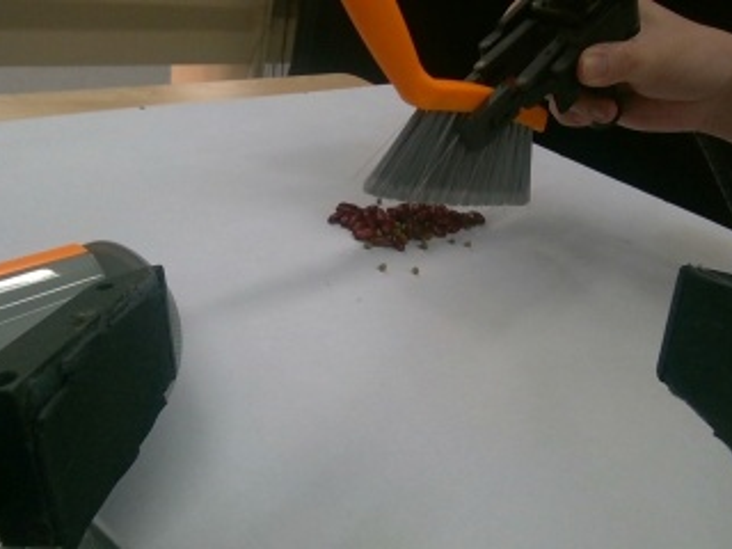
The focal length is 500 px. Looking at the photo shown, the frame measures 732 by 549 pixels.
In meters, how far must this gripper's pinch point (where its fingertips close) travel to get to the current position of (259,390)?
0.122

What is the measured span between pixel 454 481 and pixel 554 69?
0.234 m

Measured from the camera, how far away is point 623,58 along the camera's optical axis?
0.959 ft

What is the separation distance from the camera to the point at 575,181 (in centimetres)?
53.7

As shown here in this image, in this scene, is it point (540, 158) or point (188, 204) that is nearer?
point (188, 204)

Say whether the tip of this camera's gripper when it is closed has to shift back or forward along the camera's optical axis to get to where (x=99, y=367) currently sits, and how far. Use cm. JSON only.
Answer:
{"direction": "back", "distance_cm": 4.6}

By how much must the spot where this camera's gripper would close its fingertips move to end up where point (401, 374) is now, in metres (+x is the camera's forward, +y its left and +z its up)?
(0.128, -0.008, -0.042)

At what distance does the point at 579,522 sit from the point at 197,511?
0.481 feet

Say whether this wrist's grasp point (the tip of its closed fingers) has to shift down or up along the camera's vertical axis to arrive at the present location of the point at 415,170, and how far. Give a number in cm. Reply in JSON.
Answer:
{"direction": "up", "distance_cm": 7.1}

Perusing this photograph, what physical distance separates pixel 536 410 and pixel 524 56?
0.750 ft

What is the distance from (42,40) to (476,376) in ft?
5.171

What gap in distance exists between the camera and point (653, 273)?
1.299 feet

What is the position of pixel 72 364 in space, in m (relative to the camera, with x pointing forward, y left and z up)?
(0.061, 0.037, -0.011)

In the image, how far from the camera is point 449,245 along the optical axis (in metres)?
0.354

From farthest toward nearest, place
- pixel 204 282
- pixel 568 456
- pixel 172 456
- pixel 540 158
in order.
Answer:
pixel 540 158
pixel 204 282
pixel 568 456
pixel 172 456

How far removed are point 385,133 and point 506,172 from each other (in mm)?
208

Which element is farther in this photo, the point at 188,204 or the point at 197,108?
the point at 197,108

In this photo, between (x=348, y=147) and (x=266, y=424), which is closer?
(x=266, y=424)

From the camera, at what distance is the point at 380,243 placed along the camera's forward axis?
0.333 m

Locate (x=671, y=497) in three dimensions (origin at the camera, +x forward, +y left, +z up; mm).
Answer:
(218, -134, -98)

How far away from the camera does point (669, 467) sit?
0.231m

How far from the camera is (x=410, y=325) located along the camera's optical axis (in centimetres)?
27.1

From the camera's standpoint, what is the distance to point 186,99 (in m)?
0.508

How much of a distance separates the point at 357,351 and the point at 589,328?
0.158m

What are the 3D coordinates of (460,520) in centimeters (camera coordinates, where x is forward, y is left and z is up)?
(18.6, -3.6, -9.2)

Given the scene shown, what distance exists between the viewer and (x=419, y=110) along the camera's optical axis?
306mm

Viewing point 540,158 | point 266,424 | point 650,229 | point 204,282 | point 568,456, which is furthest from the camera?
point 540,158
